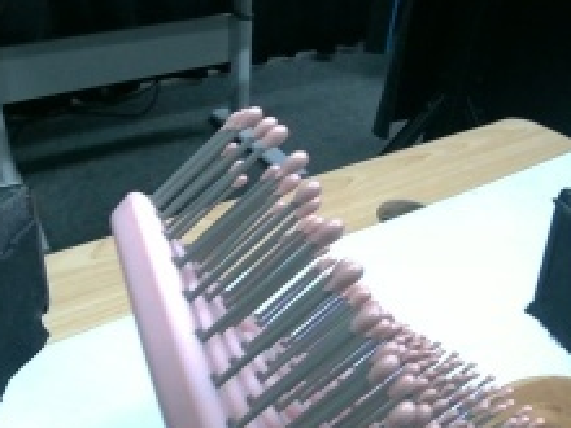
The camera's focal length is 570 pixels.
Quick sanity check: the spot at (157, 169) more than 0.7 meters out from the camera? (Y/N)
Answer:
Y
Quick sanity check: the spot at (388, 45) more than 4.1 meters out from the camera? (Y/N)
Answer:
N
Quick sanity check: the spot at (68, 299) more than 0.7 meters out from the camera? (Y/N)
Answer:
N
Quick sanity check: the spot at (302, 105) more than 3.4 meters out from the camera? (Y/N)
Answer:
N
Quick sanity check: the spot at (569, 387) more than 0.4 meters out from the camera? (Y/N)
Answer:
N
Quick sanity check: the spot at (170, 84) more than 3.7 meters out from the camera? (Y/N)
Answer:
N
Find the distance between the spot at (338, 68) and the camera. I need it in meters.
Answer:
2.42 meters
